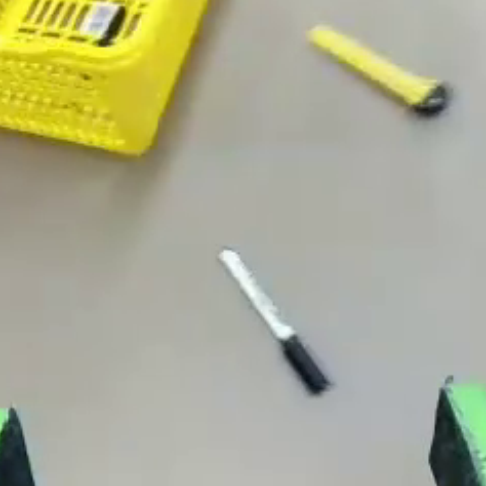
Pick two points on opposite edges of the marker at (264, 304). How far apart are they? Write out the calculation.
Actual size ≈ 13.8 cm
Edges: (226, 248), (323, 393)
Size in pixels = √((323 − 226)² + (393 − 248)²) = 174 px
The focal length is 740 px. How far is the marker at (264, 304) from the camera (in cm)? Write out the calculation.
Depth = focal length × actual size / size in pixels = 740 × 13.8 / 174 = 58.7 cm
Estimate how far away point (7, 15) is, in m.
0.712
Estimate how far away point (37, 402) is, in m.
0.546
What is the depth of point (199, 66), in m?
0.680
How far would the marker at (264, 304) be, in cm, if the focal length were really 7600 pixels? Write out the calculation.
Depth = focal length × actual size / size in pixels = 7600 × 13.8 / 174 = 602.8 cm
